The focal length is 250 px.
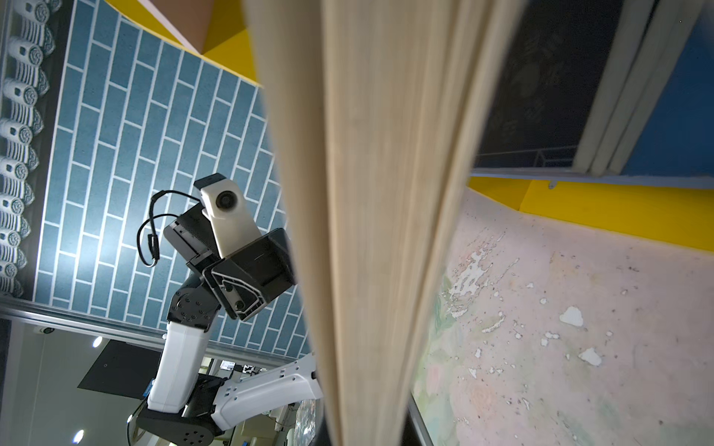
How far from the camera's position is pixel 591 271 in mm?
246

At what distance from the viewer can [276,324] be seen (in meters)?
0.773

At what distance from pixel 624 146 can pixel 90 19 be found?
878 millimetres

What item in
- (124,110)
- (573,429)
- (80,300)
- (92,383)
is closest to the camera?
(573,429)

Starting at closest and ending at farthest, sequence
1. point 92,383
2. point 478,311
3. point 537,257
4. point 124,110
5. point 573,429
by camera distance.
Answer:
point 573,429, point 537,257, point 478,311, point 124,110, point 92,383

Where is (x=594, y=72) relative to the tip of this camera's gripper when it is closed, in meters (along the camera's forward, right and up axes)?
(0.019, 0.105, 0.119)

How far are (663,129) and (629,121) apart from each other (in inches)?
0.51

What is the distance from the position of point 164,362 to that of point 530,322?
1.596 feet

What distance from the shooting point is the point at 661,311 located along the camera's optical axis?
0.195 metres

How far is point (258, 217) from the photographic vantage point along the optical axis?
2.247 ft

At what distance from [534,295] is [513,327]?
4.5cm

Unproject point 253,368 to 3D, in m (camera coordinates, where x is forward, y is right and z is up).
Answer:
(0.813, -0.356, -0.410)

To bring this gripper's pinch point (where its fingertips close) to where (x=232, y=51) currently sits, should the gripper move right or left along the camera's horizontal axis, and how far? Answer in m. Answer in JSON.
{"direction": "left", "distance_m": 0.118}

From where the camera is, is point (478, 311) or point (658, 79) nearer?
point (658, 79)

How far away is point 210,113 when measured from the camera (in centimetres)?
60.2

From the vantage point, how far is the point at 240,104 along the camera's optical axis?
2.001ft

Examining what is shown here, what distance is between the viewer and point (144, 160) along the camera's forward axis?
0.599 m

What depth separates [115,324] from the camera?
0.680 metres

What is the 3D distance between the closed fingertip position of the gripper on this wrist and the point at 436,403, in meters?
0.356

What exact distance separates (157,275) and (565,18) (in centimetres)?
87.6

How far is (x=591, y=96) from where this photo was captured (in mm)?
114

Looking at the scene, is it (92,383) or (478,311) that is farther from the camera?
(92,383)

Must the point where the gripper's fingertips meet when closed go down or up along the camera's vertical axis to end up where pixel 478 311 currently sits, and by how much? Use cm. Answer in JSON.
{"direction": "down", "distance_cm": 5.4}

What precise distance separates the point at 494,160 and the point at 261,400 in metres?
0.480

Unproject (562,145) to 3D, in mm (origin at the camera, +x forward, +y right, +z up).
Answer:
(124, 98, 41)

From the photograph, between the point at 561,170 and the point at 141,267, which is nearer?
the point at 561,170

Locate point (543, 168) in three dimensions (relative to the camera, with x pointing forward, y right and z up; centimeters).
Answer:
(13.3, 9.5, 3.2)
